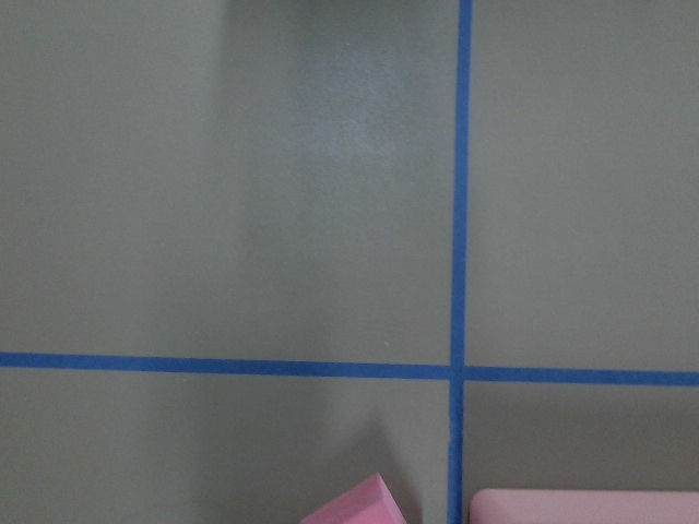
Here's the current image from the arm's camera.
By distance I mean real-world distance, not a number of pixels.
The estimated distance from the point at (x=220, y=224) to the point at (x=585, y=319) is 27.5cm.
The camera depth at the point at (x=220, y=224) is 37.2cm.
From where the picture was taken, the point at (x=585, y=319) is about 36.4cm away.
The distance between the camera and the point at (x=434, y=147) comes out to 38.3cm.
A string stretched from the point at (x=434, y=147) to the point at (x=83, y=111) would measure 27.0cm.
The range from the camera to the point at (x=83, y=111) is 38.5cm.
